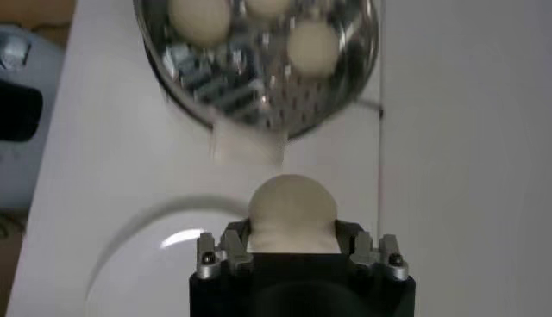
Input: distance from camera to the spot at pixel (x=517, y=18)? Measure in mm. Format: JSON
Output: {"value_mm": 373}
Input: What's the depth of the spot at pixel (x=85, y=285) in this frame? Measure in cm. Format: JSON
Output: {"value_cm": 42}
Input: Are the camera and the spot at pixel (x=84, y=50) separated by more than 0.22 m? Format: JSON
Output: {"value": true}
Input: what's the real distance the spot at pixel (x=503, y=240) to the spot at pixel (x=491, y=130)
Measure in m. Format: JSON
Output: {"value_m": 0.15}
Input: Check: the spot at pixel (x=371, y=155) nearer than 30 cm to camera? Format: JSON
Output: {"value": false}
